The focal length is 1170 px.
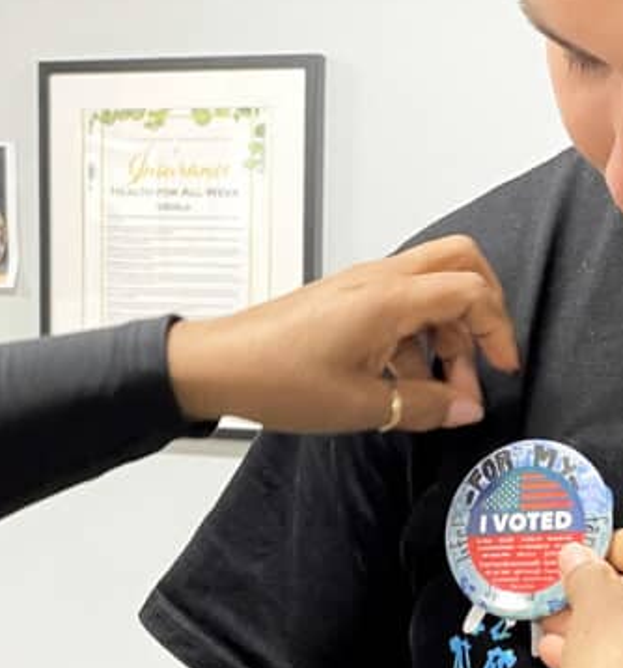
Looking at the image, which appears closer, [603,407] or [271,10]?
[603,407]

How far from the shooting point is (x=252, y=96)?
4.86 ft

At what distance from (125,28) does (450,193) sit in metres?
0.48

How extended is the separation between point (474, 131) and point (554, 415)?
0.75 m

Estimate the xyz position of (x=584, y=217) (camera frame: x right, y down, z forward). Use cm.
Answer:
(19, -8, 79)

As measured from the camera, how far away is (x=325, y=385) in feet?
2.21

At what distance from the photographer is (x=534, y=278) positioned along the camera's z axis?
78 cm

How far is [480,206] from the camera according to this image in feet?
2.76

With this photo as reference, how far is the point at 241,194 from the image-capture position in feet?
4.92

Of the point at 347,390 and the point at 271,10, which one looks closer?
the point at 347,390

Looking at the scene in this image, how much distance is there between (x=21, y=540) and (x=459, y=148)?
819 mm

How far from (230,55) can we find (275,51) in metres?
0.06

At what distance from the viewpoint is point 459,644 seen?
740 millimetres

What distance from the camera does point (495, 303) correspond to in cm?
72

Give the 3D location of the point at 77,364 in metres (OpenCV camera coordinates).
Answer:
(-0.12, 0.02, 0.58)

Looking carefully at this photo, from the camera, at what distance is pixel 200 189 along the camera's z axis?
4.96ft

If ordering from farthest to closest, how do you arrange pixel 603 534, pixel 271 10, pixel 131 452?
pixel 271 10, pixel 603 534, pixel 131 452

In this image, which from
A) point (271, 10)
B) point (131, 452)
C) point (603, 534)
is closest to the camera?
point (131, 452)

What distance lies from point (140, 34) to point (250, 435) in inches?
21.5

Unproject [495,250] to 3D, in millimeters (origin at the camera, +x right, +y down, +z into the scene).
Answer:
(127, -57, 806)

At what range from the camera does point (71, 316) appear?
1591mm

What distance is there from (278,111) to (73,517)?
2.07 ft
